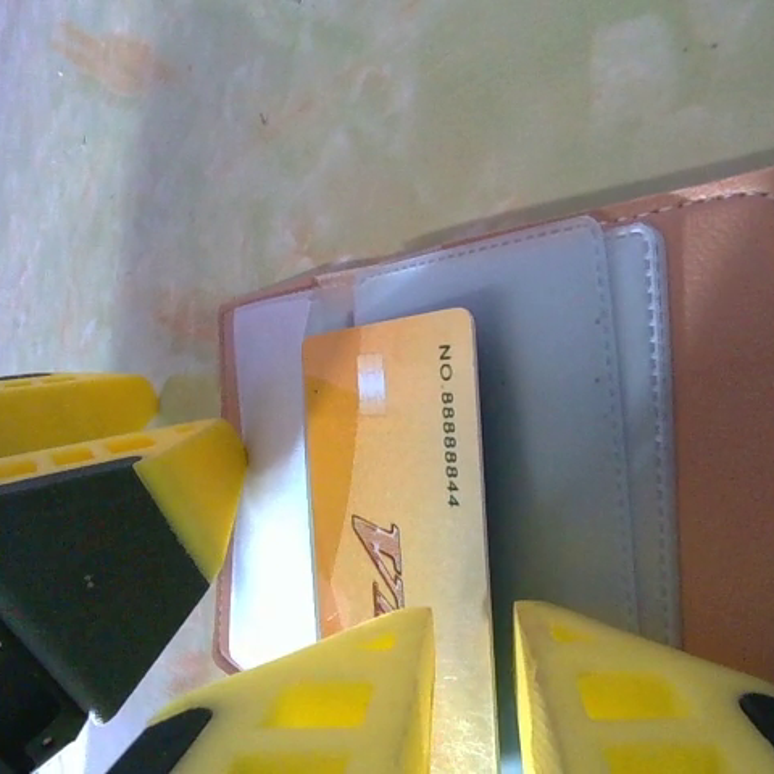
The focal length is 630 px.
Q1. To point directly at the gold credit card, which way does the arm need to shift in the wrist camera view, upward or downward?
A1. Up.

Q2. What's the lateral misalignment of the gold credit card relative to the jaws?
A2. 1.3 cm left.

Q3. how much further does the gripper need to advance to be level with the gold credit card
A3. 2.7 cm.

